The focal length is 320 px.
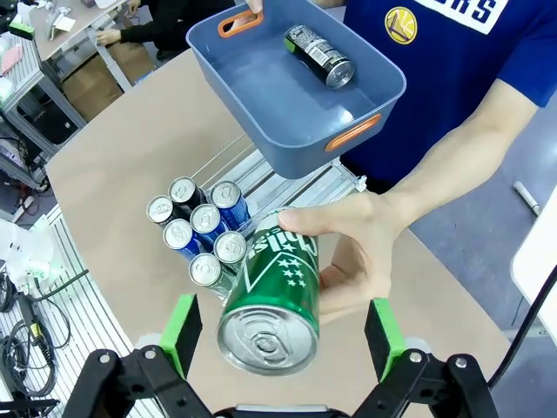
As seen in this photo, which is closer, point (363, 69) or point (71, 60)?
point (363, 69)

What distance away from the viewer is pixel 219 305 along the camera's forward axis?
0.594m

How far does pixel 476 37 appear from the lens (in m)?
0.336

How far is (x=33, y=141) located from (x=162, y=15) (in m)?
1.058

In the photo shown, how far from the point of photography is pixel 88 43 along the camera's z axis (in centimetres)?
164.8

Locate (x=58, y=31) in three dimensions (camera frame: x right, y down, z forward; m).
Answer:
(-1.234, -1.034, 1.219)

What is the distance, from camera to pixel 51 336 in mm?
712

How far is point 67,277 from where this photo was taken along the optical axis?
2.542 feet

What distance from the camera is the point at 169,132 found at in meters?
0.744

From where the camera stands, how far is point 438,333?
0.538 meters

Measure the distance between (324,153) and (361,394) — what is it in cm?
45.2

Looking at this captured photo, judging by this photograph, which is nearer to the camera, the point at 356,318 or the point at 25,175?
the point at 356,318

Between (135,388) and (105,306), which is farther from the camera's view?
(105,306)

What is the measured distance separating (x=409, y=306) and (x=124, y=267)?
0.611 meters

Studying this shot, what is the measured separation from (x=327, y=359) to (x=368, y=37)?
1.923 feet

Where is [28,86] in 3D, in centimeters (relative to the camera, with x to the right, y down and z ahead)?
(-131.6, -68.0, 116.1)

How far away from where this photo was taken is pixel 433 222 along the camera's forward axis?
1563 millimetres

